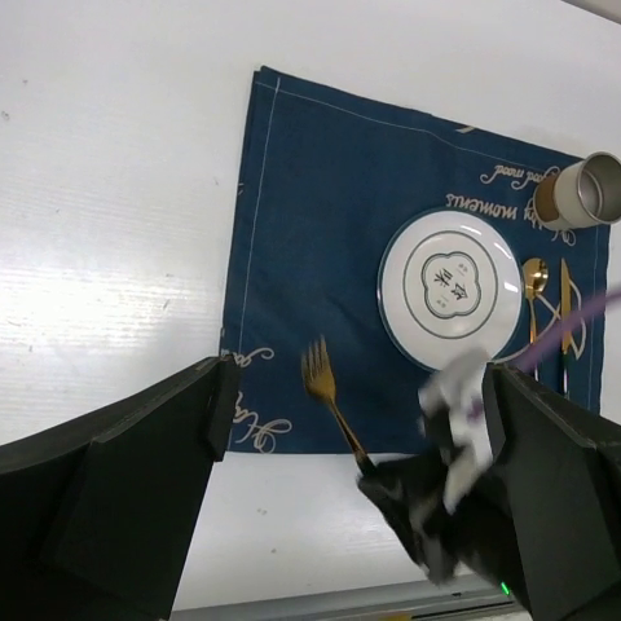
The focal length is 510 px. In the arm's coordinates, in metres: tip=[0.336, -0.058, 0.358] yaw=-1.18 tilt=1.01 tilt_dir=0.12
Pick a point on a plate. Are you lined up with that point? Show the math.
Plate: at (450, 291)
Where the gripper would land if it went straight down: (225, 358)
Offset right in the picture ≈ 0.233 m
Offset up in the picture ≈ 0.074 m
Picture right, in the arm's axes = (cos(yaw), sin(yaw)) = (cos(-1.18), sin(-1.18)) = (0.381, -0.925)
Picture up, in the arm's axes = (-sin(yaw), cos(yaw)) = (0.925, 0.381)
Move = offset right · picture right + offset up · picture up = 0.233 · (0.381, -0.925) + 0.074 · (0.925, 0.381) = (0.157, -0.187) m
Target = tip + move = (0.336, -0.058) + (0.157, -0.187) = (0.493, -0.245) m
Length of the move = √(0.157² + (-0.187)²) = 0.244 m
Lined up (within 0.02 m)? 0.244 ≥ 0.02, so no
